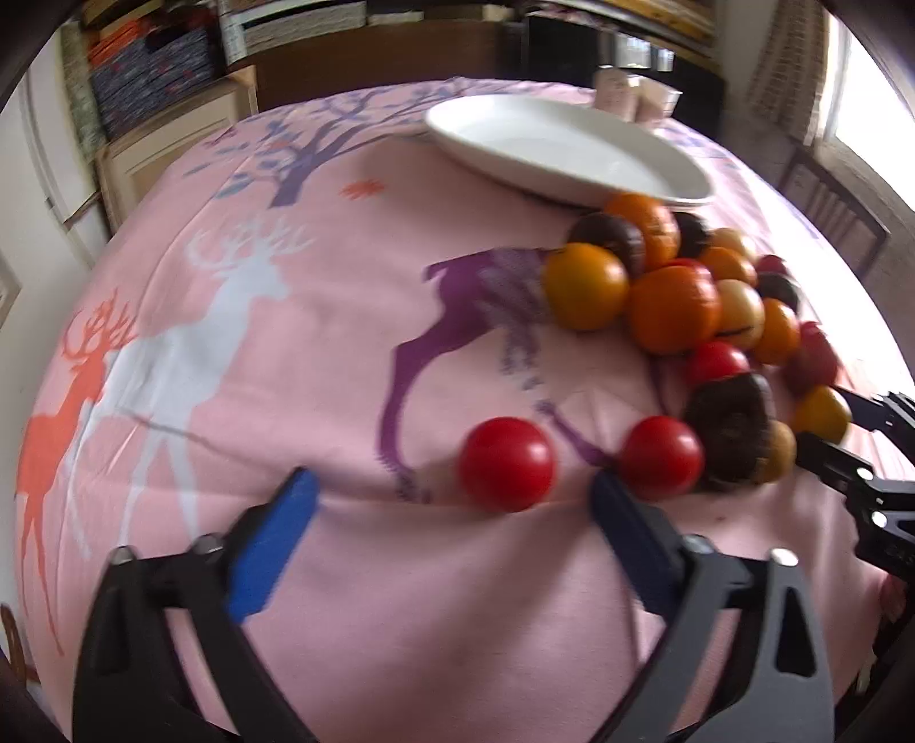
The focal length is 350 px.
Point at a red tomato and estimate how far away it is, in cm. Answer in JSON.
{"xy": [506, 465], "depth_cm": 9.5}
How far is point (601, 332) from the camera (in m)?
0.153
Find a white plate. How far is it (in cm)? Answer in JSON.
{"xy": [567, 153], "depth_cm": 26.0}
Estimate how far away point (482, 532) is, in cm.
10.6
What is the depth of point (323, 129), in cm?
31.3
